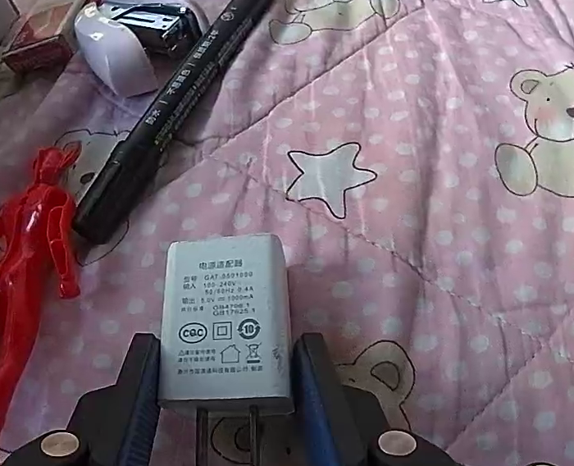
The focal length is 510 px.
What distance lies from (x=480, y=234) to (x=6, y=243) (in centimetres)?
15.0

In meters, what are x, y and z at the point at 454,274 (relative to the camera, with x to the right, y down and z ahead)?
(0.046, 0.011, 0.133)

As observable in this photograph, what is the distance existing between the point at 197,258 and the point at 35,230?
6.0 centimetres

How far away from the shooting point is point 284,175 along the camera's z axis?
15.9 centimetres

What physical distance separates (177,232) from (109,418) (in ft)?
0.253

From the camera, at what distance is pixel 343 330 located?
0.130 m

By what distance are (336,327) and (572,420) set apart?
6.8 centimetres

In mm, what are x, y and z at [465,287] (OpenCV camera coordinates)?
(48, 15, 130)

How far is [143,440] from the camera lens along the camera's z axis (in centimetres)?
9.0

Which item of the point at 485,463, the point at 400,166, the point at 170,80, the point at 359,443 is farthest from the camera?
the point at 170,80

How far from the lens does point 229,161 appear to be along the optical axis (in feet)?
0.544

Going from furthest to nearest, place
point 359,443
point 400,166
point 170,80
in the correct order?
1. point 170,80
2. point 400,166
3. point 359,443

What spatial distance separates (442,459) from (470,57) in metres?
0.149

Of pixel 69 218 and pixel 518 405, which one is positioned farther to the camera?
pixel 69 218

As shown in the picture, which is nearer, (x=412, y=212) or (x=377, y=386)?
(x=377, y=386)

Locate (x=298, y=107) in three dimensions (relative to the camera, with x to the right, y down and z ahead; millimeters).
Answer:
(5, -44, 174)

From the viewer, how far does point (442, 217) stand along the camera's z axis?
0.143m

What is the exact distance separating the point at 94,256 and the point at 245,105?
7.6 centimetres

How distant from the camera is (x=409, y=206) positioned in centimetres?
14.6

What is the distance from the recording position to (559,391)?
11.0cm

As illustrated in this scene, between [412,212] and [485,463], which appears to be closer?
[485,463]

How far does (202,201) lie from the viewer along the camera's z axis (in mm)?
158

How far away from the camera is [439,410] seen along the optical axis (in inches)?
4.51
